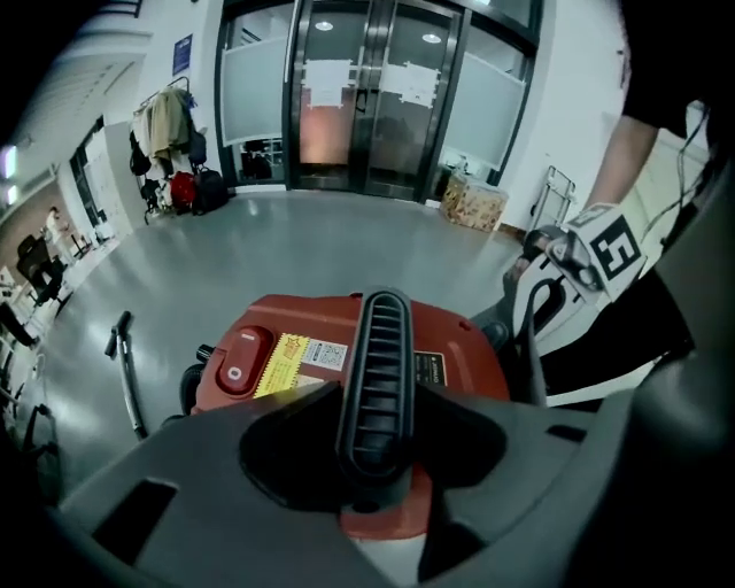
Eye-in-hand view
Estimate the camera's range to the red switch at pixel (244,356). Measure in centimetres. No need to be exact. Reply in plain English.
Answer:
The red switch at pixel (244,356) is at a depth of 11 centimetres.
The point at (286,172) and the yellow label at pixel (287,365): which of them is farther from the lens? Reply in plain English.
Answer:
Between the point at (286,172) and the yellow label at pixel (287,365), the more distant from the lens is the point at (286,172).
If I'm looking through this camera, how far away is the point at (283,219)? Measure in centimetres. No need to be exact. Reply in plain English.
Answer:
In camera coordinates, the point at (283,219) has a depth of 126 centimetres.
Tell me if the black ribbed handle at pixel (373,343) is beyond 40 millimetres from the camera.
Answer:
yes
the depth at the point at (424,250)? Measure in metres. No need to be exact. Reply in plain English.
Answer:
The point at (424,250) lies at roughly 1.17 metres from the camera.
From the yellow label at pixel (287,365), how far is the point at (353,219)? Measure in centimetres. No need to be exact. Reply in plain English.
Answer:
distance from the yellow label at pixel (287,365) to the point at (353,219) is roughly 144 centimetres
